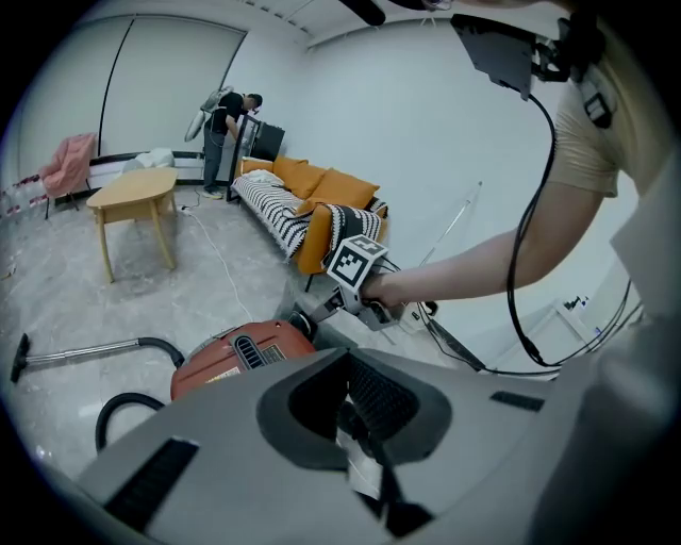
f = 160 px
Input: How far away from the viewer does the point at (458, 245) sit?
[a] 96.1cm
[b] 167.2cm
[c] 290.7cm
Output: a
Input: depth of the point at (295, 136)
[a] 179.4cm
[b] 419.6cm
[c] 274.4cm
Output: a
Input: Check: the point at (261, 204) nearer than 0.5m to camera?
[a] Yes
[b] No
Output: b
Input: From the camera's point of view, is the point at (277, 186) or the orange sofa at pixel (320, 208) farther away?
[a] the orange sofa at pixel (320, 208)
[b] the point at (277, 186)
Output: b
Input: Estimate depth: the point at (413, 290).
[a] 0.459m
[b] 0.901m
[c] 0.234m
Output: c
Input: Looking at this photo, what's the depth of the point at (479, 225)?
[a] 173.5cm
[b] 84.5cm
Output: b
